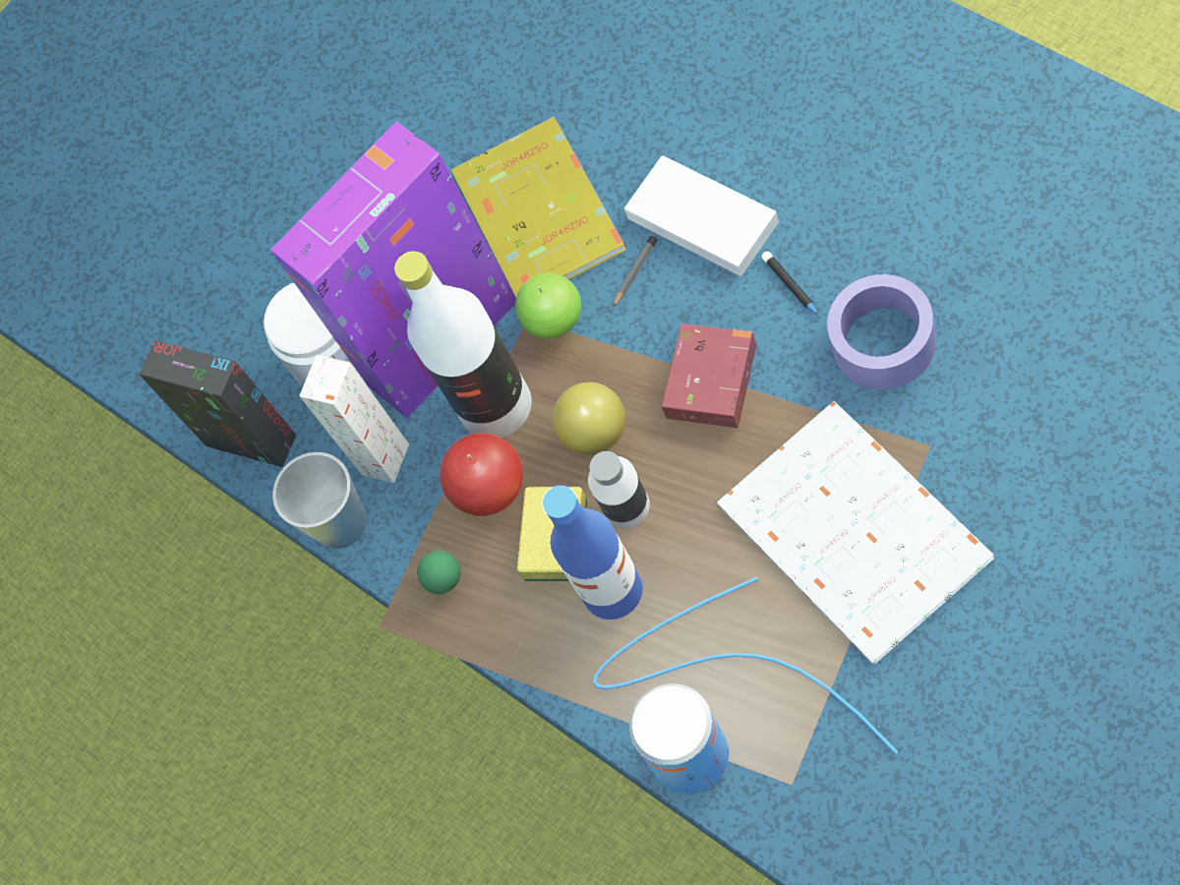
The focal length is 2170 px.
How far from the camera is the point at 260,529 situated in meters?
2.92

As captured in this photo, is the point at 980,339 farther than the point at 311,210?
Yes

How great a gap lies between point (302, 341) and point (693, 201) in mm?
424

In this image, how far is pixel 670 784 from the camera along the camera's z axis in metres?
1.98

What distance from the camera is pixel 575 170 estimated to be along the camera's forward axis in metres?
2.28

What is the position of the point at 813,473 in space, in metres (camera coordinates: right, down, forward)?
(0.215, 0.030, 2.090)

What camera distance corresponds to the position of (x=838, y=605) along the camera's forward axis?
203.2 cm

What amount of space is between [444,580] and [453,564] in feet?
0.06

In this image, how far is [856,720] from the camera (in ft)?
6.55

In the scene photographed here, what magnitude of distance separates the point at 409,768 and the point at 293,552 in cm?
35.0

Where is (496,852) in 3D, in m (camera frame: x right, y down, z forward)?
(-0.116, 0.504, 2.672)

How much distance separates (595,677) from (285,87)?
31.21 inches

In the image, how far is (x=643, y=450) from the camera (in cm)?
214.8

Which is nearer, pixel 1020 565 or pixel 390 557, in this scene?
pixel 1020 565

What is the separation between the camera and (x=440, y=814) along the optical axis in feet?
8.88

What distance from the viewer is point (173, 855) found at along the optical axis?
2.76 metres
